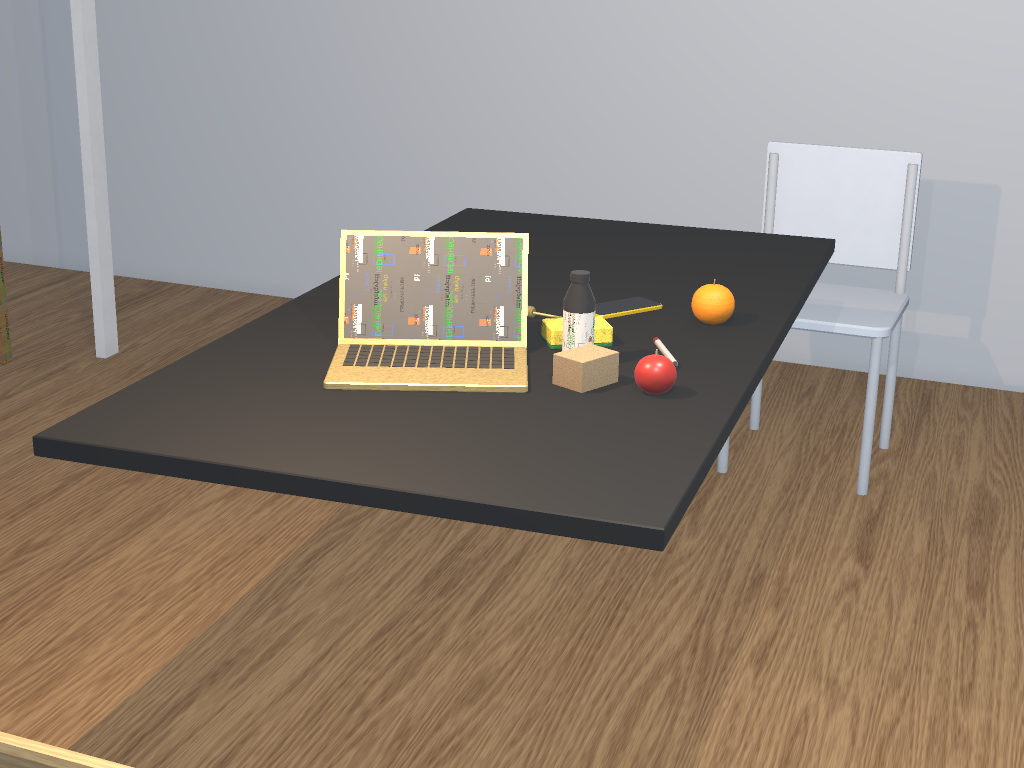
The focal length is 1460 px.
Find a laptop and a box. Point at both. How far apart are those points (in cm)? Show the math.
Laptop: pixel (432, 312), depth ~ 235.9 cm
Box: pixel (585, 368), depth ~ 216.7 cm
Offset across the image ~ 25.4 cm
Depth offset = 235.9 - 216.7 = 19.2 cm
Total distance = sqrt(offset across the image**2 + depth offset**2) = sqrt(25.4**2 + 19.2**2) = 31.8 cm
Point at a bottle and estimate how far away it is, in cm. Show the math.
Pixel: (578, 312)
Opposite edges: (577, 346), (580, 270)
Size in the image = sqrt((580 - 577)**2 + (346 - 270)**2) = 76 px
Actual size ~ 11.9 cm
Depth = focal length * actual size / size in the image = 1460 * 11.9 / 76 = 228.6 cm
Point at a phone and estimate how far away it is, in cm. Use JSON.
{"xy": [625, 307], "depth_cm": 261.4}
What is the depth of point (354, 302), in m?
2.359
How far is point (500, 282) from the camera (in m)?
2.363
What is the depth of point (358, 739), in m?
2.702
